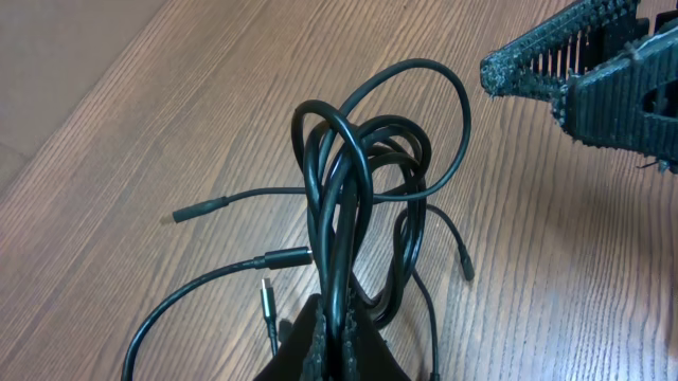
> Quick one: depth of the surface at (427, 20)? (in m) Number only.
0.461
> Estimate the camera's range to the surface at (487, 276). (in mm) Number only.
324
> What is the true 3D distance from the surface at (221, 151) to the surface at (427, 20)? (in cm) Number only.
32.1
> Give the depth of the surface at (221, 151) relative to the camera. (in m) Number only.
0.419
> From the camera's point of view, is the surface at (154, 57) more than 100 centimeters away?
Nope.
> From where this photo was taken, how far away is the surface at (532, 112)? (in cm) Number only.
38.6
